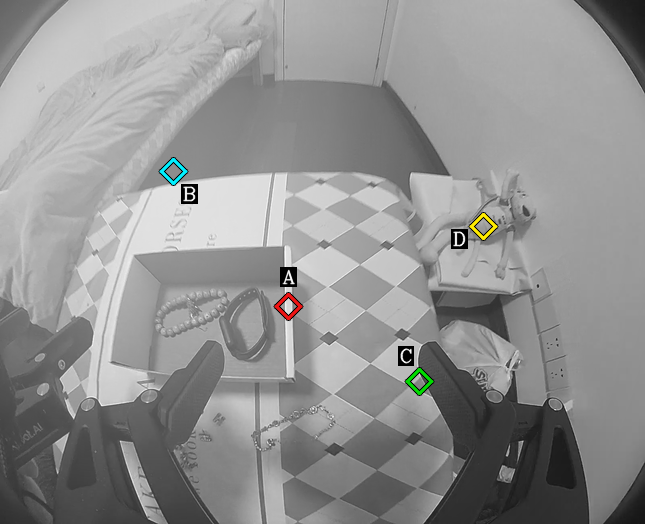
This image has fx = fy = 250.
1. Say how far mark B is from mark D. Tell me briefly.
Straight-line distance, mark B to mark D: 134.8 centimetres.
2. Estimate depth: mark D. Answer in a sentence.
Mark D appears at a camera distance of 61.4 centimetres.
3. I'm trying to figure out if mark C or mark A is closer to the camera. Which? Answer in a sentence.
Of mark C and mark A, the lower depth value goes to mark A.
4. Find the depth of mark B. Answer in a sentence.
The estimated depth of mark B from the camera is 102.0 centimetres.
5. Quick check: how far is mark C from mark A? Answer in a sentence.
A string stretched from mark C to mark A would measure 16.4 centimetres.
